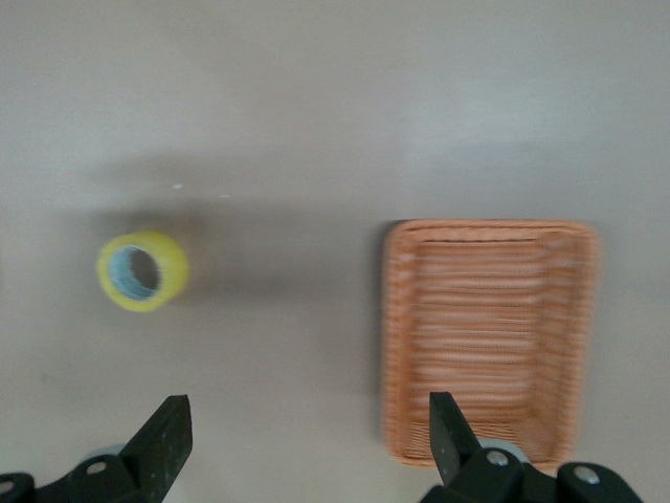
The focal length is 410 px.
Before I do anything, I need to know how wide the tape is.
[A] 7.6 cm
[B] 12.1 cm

B

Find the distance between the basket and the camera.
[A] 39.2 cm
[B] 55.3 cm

B

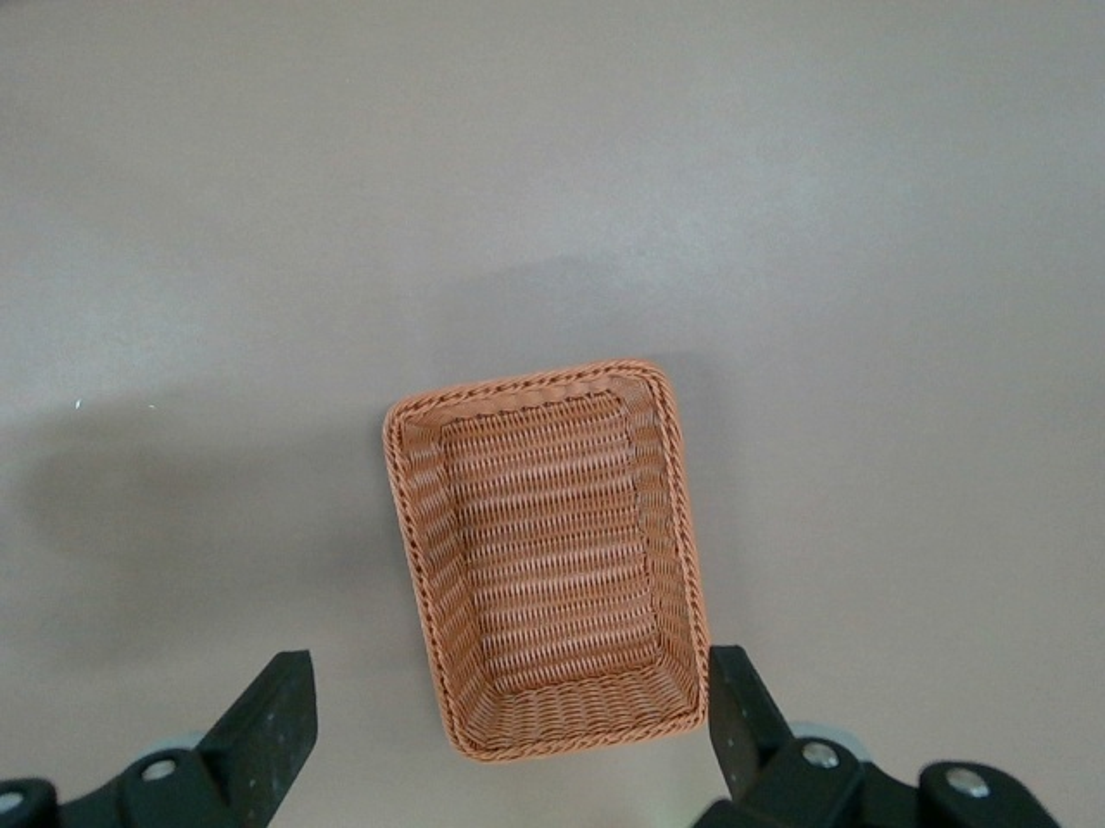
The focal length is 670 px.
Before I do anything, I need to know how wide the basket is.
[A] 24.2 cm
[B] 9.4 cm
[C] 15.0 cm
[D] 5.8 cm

A

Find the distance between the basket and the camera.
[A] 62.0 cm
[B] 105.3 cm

A

